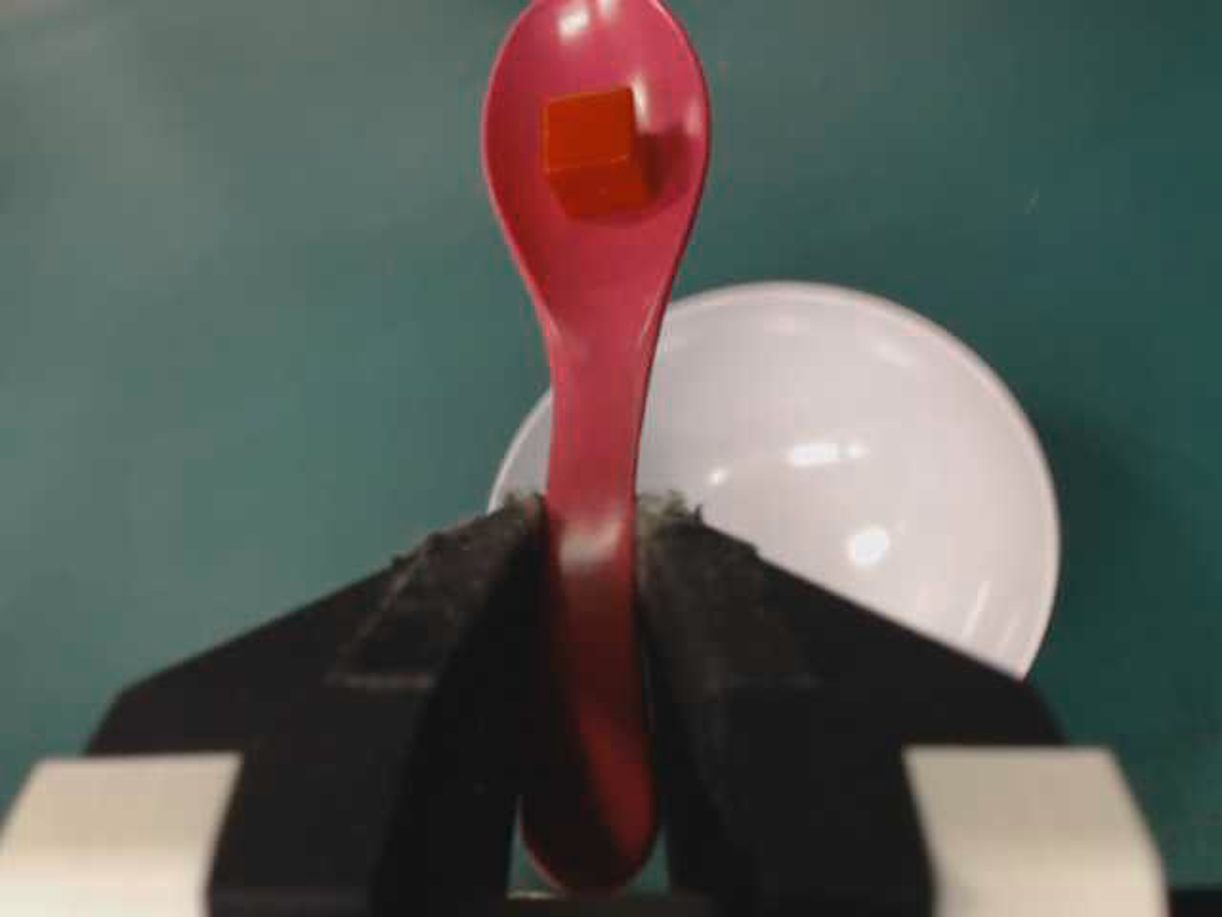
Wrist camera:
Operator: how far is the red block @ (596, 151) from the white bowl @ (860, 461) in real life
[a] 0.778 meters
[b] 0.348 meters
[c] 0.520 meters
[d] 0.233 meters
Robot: d
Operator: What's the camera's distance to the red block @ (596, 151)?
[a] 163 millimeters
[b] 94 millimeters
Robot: a
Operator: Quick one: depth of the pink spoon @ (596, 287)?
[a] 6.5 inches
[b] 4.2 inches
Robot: a
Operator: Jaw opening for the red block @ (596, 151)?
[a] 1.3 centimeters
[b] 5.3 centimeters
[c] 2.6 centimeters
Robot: a
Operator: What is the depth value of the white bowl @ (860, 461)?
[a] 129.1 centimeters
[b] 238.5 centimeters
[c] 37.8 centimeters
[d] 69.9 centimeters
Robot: c
